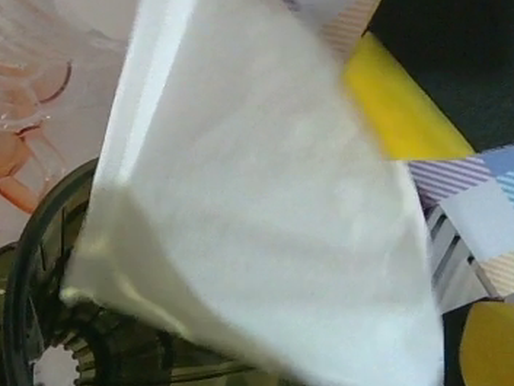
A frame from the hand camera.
| remaining stroke from the jaw tips to the coffee filter near x=257, y=246 | 51 millimetres |
| L/R of the coffee filter near x=257, y=246 w.r.t. gripper | right |
